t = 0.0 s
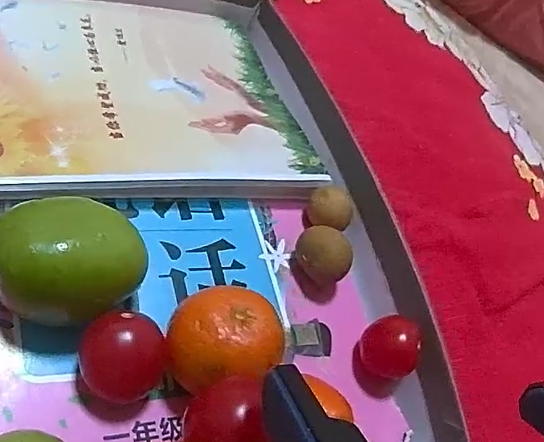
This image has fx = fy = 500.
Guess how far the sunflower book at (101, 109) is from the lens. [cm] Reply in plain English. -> Seen from the camera, the sunflower book at (101, 109) lies at a depth of 21.9 centimeters.
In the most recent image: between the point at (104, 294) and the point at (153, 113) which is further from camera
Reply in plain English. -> Of the pair the point at (104, 294) and the point at (153, 113), the one farther out is the point at (153, 113).
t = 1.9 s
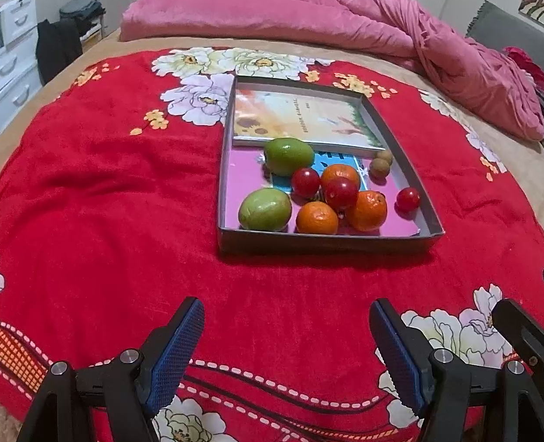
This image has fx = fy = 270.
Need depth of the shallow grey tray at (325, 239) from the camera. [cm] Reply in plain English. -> Measured from the camera, the shallow grey tray at (325, 239) is 22.1 centimeters away.
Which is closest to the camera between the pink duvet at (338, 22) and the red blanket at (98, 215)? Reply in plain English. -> From the camera's viewpoint, the closer of the pink duvet at (338, 22) and the red blanket at (98, 215) is the red blanket.
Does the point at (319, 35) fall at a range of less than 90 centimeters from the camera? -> yes
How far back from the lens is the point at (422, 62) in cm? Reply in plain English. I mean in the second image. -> The camera sees the point at (422, 62) at a depth of 66.7 centimeters.
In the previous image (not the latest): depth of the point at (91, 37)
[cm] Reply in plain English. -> The depth at the point at (91, 37) is 24.6 centimeters.
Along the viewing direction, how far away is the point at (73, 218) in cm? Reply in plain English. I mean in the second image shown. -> Judging by eye, the point at (73, 218) is 23.0 centimeters from the camera.
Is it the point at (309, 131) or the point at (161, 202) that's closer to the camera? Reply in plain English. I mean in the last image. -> Of the two, the point at (309, 131) and the point at (161, 202), the one nearest the camera is the point at (161, 202).
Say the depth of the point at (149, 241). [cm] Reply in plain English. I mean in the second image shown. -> Looking through the camera, the point at (149, 241) is about 22.5 centimeters away.
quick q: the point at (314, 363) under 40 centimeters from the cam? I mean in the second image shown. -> yes
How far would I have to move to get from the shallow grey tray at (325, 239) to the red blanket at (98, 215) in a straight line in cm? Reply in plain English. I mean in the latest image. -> The actual distance between the shallow grey tray at (325, 239) and the red blanket at (98, 215) is close to 22.5 centimeters.
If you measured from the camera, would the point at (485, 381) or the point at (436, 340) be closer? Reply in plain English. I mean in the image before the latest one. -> The point at (485, 381) and the point at (436, 340) differ in depth, and the closer of them is the point at (436, 340).
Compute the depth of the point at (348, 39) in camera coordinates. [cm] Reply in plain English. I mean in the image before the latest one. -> The z-distance from the camera to the point at (348, 39) is 37.9 centimeters.
